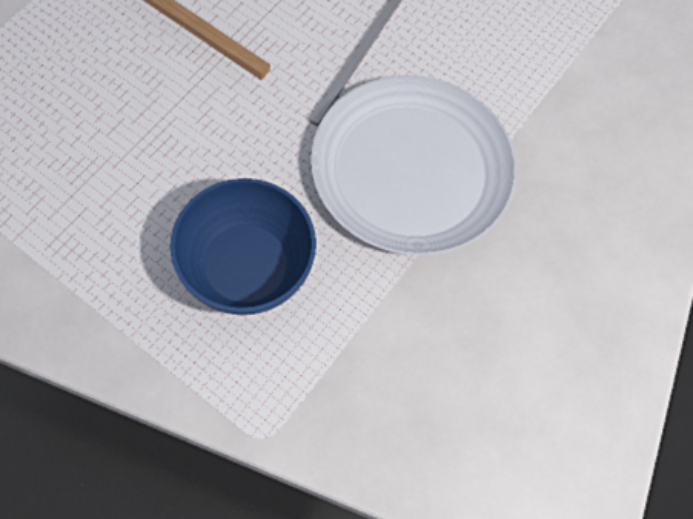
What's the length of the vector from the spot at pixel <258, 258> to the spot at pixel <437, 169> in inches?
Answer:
7in
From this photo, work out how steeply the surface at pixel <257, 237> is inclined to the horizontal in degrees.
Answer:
1 degree
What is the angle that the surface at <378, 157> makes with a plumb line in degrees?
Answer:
90 degrees
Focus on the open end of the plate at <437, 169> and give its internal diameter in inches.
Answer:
7in
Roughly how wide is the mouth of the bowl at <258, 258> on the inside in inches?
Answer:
4in
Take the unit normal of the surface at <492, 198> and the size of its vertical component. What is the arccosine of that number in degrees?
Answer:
32 degrees
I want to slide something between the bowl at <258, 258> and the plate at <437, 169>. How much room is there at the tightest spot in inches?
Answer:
1in
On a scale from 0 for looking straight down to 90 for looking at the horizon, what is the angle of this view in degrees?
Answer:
23 degrees
